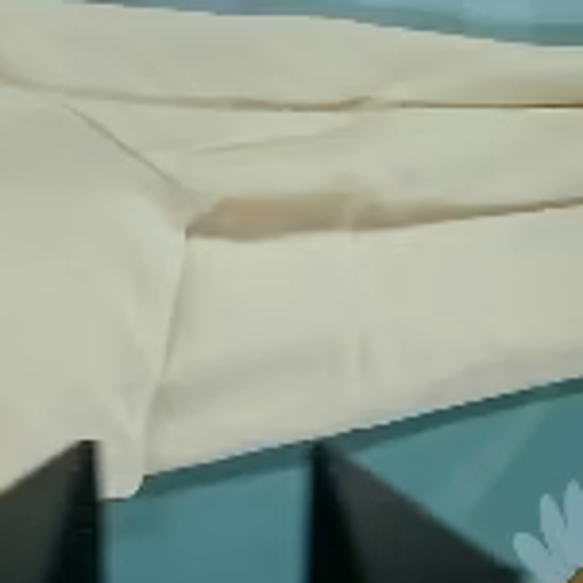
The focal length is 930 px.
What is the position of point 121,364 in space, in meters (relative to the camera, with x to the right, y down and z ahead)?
(-0.058, 0.025, 0.313)

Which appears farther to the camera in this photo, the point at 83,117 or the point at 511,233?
the point at 511,233

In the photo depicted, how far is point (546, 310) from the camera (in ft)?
1.387

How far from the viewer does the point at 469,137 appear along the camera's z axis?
1.311 ft

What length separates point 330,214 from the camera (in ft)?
1.185

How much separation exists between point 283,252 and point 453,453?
11.6 centimetres

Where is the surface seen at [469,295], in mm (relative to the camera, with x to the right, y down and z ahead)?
(75, 2, 399)

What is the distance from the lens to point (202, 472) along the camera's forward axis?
1.078ft

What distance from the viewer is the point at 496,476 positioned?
0.404m

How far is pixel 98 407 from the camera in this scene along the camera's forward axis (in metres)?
0.308

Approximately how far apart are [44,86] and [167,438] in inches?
4.96

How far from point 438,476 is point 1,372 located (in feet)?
0.616

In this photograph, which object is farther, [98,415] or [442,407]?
[442,407]

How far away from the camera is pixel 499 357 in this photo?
1.338 ft

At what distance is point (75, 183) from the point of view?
30.6 centimetres

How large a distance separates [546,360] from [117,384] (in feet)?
0.671

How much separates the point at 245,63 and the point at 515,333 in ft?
0.554

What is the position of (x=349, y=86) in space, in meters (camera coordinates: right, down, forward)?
(0.022, -0.079, 0.367)

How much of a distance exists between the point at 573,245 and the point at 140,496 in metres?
0.233

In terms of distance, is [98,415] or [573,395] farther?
[573,395]

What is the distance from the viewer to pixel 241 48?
341 millimetres
